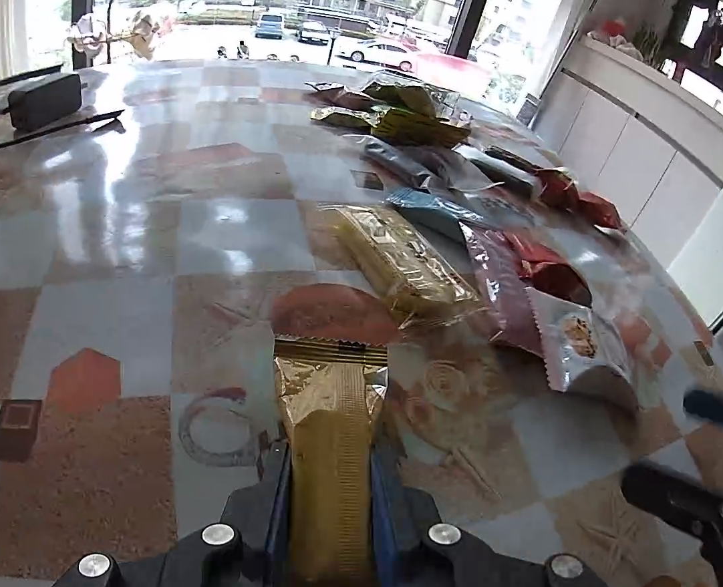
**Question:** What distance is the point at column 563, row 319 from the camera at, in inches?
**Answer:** 6.9

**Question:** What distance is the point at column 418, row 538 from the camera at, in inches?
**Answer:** 2.8

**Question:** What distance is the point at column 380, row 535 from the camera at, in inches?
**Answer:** 3.0

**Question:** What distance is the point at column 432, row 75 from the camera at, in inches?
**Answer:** 60.7

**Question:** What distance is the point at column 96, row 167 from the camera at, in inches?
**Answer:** 8.3

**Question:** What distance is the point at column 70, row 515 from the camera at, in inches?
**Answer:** 3.2

